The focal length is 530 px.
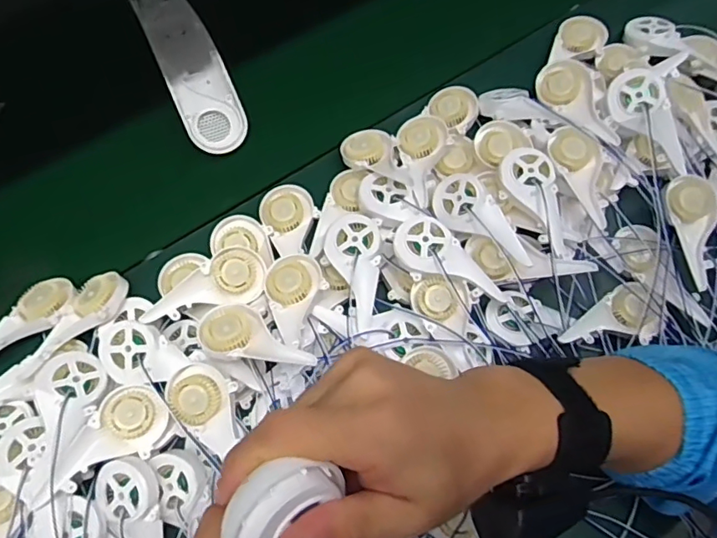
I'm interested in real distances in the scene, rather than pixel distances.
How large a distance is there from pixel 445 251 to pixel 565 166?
125 mm

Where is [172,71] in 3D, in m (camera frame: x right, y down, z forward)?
(-0.165, -0.176, 0.474)

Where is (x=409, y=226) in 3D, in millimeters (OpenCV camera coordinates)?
(39, -32, 408)

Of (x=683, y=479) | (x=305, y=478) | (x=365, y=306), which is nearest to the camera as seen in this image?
(x=305, y=478)

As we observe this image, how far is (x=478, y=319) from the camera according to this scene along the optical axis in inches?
15.96

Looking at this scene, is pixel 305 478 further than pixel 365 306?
No

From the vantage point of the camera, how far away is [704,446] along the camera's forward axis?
0.295 meters

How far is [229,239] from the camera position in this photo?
0.424m

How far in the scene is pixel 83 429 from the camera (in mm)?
347

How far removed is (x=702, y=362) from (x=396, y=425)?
23.0 centimetres

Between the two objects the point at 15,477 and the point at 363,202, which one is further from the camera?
the point at 363,202

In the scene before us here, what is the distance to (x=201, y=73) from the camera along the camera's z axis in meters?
0.492

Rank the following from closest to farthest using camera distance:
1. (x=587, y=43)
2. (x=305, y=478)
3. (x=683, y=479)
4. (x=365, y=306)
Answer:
(x=305, y=478) < (x=683, y=479) < (x=365, y=306) < (x=587, y=43)

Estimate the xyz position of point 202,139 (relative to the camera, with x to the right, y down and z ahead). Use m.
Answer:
(-0.141, -0.116, 0.481)

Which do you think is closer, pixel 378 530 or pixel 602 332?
pixel 378 530

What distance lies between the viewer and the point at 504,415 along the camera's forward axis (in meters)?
0.257

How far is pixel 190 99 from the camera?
1.572 feet

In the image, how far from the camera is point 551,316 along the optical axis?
0.413 meters

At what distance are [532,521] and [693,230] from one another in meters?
0.274

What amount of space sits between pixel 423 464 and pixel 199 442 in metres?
0.207

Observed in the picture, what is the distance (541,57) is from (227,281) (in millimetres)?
372

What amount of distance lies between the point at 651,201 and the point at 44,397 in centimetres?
47.6

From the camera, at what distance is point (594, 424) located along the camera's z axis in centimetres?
27.7
